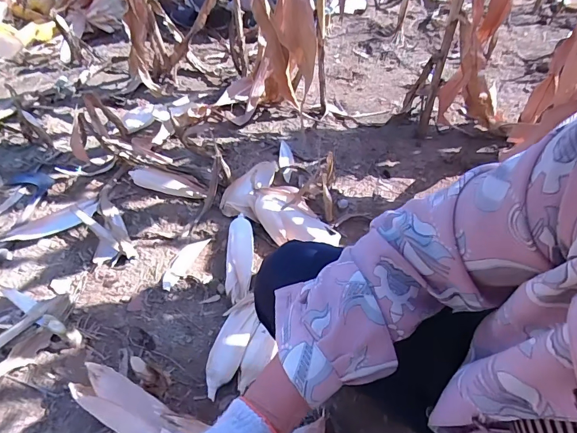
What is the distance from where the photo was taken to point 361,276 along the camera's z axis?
14.29 inches

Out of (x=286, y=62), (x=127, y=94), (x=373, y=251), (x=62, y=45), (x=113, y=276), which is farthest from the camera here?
(x=62, y=45)

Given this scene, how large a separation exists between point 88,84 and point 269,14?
2.806 feet

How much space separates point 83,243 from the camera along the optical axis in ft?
3.175

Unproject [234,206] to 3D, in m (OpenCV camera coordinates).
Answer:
(-0.137, -0.026, 0.998)

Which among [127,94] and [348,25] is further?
[348,25]

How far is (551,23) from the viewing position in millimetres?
1547

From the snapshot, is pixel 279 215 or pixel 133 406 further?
pixel 279 215

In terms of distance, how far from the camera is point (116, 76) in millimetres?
1471

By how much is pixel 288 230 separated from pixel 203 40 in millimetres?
988

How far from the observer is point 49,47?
1.550m

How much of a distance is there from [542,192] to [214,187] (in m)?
0.803

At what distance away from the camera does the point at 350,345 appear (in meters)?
0.357

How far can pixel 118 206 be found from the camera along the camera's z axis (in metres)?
1.017

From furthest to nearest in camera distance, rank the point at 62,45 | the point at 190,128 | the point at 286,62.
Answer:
the point at 62,45
the point at 190,128
the point at 286,62

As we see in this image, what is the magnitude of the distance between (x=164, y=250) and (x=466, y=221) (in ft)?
2.560

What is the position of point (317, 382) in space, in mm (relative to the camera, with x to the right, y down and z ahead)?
(26, 147, 349)

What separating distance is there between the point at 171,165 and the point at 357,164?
528 mm

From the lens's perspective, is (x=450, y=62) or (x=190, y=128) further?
(x=450, y=62)

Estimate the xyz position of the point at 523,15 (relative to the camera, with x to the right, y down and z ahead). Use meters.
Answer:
(0.953, -0.817, 1.613)

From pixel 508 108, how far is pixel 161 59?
1.158 m

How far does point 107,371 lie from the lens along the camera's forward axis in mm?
700

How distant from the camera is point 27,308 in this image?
2.772ft
